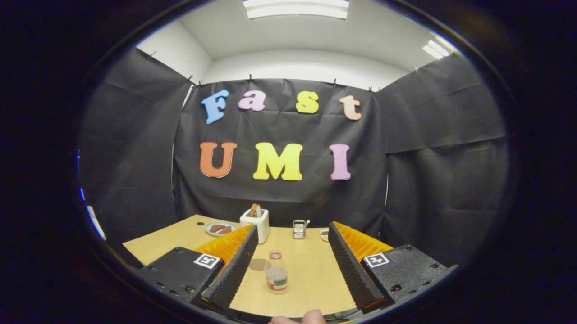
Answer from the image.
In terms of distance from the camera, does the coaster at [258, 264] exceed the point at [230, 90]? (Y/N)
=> N
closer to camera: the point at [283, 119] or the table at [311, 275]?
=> The table at [311, 275]
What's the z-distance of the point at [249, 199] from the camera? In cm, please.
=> Roughly 102.3 centimeters
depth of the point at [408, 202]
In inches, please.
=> Roughly 31.1 inches
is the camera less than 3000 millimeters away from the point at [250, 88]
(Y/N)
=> Y
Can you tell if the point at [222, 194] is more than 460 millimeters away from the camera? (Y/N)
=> Y
